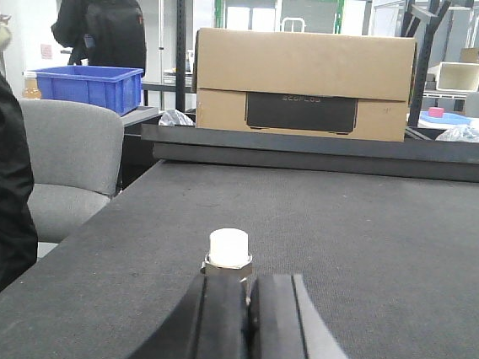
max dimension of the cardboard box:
448 millimetres
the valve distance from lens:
385 millimetres
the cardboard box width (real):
211 millimetres
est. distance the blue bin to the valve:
1089 millimetres
